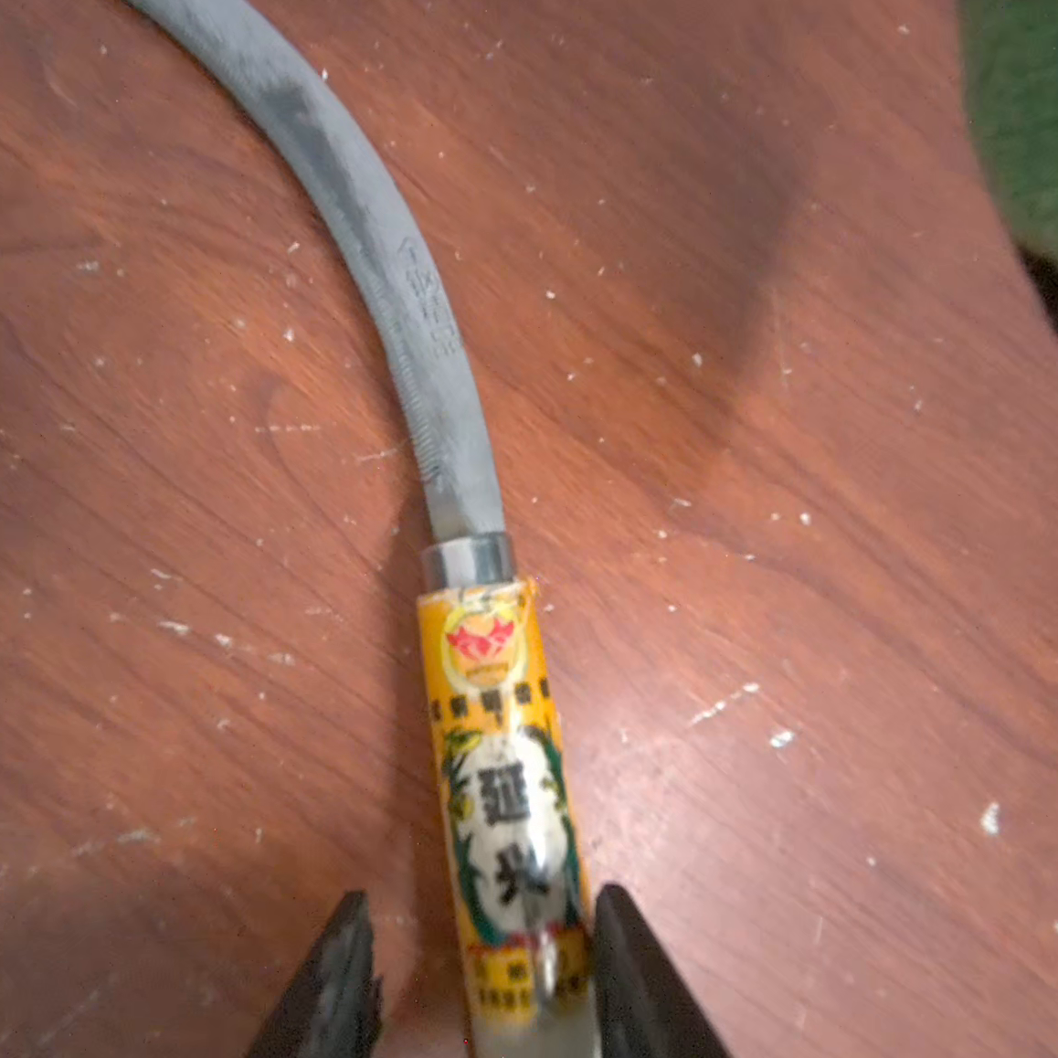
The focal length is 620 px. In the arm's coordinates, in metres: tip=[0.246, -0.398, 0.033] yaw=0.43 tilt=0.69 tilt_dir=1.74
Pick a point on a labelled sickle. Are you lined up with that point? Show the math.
Labelled sickle: at (501, 801)
Spot straight below the gripper: (487, 909)
Error right in the image ~ 0.001 m
Error up in the image ~ 0.016 m
Image right, in the arm's axes = (cos(yaw), sin(yaw)) = (cos(0.43), sin(0.43)) = (0.909, 0.417)
Image up, in the arm's axes = (-sin(yaw), cos(yaw)) = (-0.417, 0.909)
Move = error right * image right + error up * image up = 0.001 * (0.909, 0.417) + 0.016 * (-0.417, 0.909) = (-0.006, 0.015) m
New position = tip + move = (0.246, -0.398) + (-0.006, 0.015) = (0.240, -0.383) m
Distance to move = sqrt((-0.006)**2 + 0.015**2) = 0.016 m
Lined up (within 0.02 m)? 0.016 < 0.02, so yes
